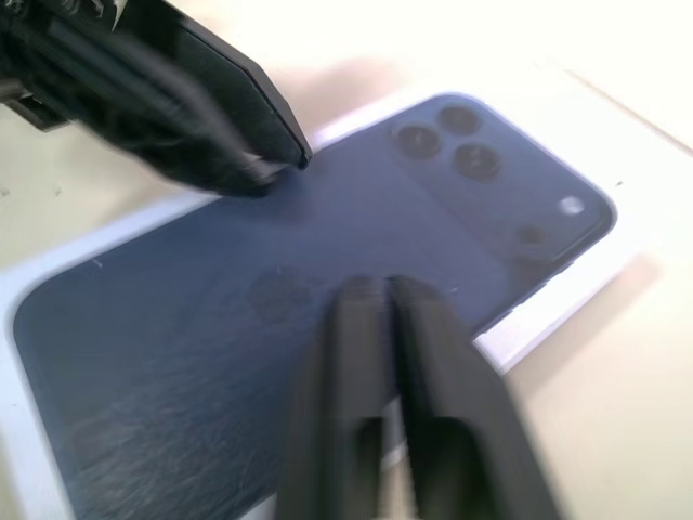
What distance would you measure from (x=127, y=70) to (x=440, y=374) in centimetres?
9.8

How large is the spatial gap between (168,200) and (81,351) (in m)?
0.046

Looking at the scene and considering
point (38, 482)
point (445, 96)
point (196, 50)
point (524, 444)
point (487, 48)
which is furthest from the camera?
point (487, 48)

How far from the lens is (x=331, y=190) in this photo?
0.407 ft

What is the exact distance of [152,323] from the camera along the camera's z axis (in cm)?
9.8

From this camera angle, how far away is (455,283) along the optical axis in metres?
0.108

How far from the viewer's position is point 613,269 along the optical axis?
13.5 centimetres

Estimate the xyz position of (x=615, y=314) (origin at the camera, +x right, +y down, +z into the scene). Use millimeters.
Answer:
(86, 17, 134)

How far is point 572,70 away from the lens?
21.0cm

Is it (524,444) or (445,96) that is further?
(445,96)

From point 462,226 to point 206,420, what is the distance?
8.0 centimetres

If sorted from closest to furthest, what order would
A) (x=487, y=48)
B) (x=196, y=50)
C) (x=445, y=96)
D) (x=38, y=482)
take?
(x=38, y=482)
(x=196, y=50)
(x=445, y=96)
(x=487, y=48)

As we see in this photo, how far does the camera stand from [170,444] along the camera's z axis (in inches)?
3.31

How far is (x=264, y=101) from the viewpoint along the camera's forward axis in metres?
0.119

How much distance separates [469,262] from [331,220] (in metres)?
0.038

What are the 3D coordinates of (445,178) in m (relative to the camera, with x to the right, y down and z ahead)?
(0.031, -0.025, 0.128)

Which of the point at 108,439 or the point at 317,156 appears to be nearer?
the point at 108,439

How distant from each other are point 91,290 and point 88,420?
0.104 feet

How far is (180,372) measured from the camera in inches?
3.63

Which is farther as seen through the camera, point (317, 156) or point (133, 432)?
point (317, 156)

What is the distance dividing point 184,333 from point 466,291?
68mm

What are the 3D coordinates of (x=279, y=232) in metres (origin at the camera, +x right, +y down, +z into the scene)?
(-0.016, -0.007, 0.114)

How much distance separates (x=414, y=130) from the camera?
14.2 centimetres
